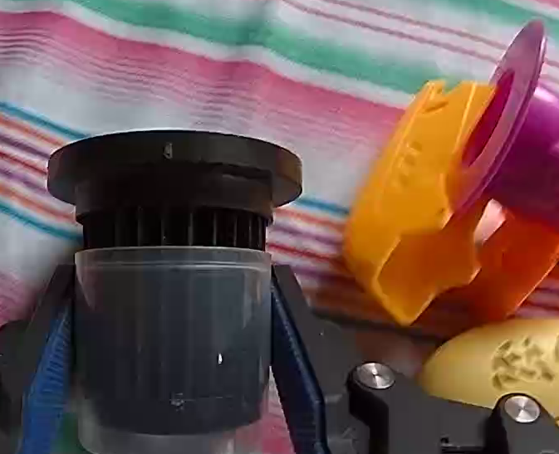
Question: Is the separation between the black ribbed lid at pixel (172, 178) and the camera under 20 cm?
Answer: yes

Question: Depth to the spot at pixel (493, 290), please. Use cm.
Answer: It's 12.8 cm away.

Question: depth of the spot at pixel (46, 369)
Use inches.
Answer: 3.4 in from the camera.

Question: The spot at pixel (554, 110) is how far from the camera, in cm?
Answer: 10.6 cm or so.

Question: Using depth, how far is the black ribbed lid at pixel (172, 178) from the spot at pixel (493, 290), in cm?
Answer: The distance is about 8.9 cm.

